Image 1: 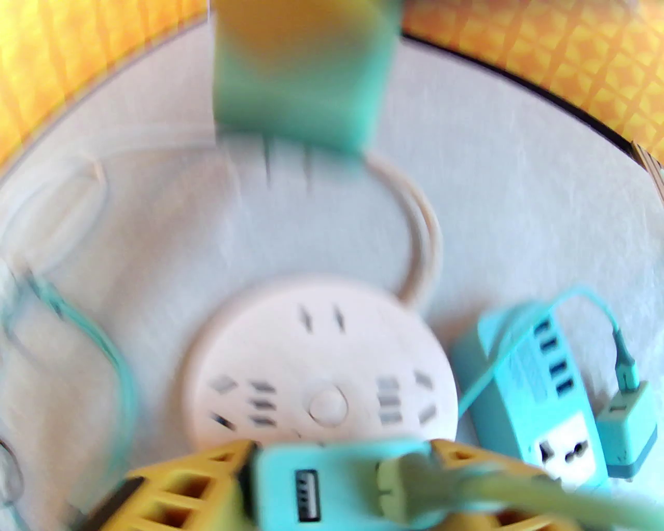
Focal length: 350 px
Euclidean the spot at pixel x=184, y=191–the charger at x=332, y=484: 7 inches
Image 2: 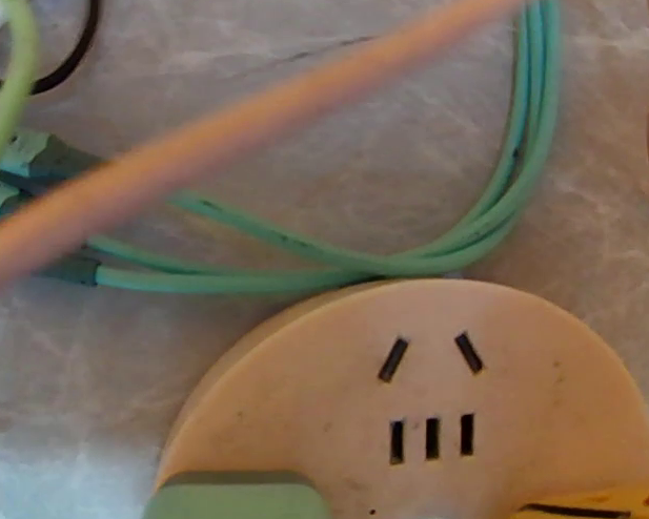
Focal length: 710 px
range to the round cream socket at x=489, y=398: 5 inches
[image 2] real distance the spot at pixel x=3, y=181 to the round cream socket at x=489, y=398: 4 inches
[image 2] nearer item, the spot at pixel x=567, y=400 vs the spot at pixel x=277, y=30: the spot at pixel x=567, y=400
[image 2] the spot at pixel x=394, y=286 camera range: 5 inches
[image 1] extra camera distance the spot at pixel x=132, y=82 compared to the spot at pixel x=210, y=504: 8 inches
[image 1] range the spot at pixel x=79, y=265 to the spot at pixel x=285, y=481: 7 inches
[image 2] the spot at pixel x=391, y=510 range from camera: 5 inches
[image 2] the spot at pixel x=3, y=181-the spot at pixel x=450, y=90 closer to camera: the spot at pixel x=3, y=181
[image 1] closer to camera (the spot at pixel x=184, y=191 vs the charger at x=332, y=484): the charger at x=332, y=484
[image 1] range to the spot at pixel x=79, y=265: 6 inches
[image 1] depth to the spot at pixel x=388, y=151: 9 inches
